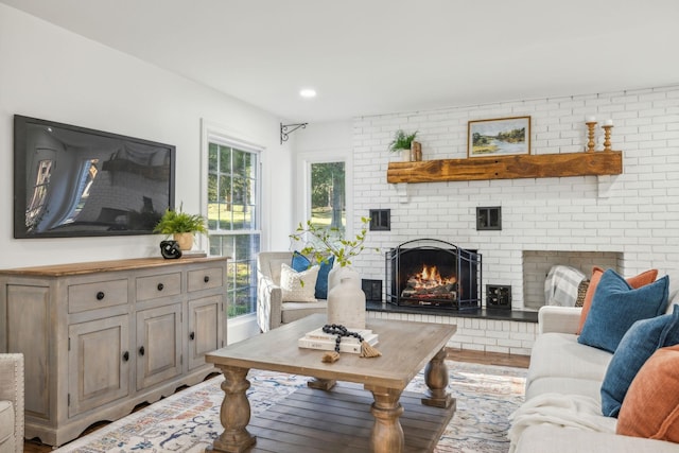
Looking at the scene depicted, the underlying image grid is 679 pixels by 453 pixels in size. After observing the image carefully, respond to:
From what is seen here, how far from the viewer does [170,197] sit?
12.8 feet

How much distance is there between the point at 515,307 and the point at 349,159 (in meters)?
2.46

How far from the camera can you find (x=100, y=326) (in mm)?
2773

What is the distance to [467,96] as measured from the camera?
4676 mm

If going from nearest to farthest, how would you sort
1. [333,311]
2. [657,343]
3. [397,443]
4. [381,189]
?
[657,343] < [397,443] < [333,311] < [381,189]

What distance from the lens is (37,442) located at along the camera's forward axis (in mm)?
2576

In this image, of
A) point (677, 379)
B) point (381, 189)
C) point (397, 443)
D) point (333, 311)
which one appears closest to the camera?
point (677, 379)

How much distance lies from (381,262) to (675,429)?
4130 millimetres

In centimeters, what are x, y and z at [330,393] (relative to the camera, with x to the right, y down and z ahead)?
(-6, 104, 299)

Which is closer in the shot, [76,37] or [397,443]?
[397,443]

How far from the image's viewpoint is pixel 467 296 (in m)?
5.02

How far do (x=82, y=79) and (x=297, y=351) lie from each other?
2.36 m

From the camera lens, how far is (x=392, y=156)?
538 centimetres

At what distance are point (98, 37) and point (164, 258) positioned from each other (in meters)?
1.57

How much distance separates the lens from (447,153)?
16.9ft

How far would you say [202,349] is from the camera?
3609 millimetres

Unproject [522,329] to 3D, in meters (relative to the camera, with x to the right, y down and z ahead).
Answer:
(1.70, 0.96, 4.46)

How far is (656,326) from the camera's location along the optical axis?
5.52ft

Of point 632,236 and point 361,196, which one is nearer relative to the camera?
point 632,236

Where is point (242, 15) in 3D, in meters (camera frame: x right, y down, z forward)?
(-0.59, -1.28, 2.91)

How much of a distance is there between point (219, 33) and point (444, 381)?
2653mm

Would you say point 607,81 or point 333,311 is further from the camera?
point 607,81

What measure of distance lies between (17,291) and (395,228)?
363cm
